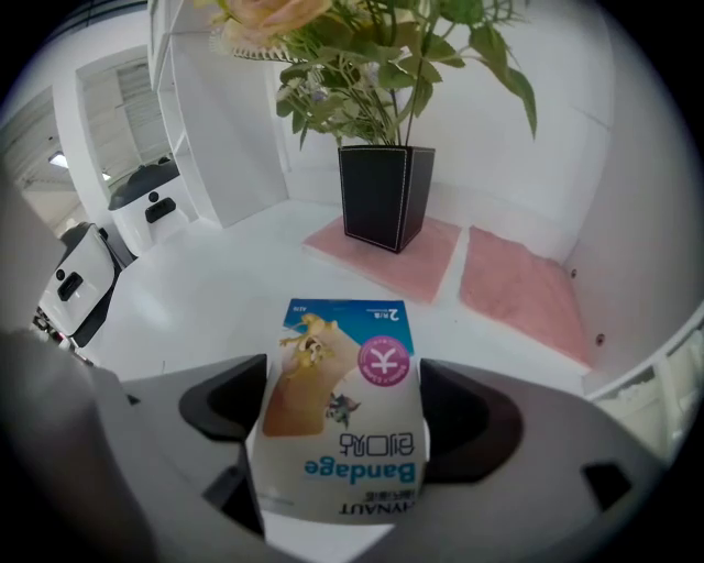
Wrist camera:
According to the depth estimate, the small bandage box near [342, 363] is 95 millimeters from the camera.
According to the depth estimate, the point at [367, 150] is 136 millimeters from the camera.
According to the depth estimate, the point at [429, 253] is 202 millimeters from the camera.
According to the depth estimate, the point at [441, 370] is 69 millimeters from the camera.
